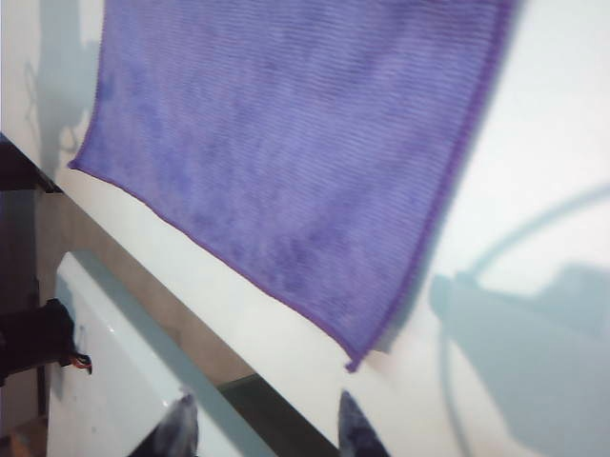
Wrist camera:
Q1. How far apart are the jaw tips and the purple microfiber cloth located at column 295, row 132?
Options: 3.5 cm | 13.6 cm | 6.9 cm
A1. 13.6 cm

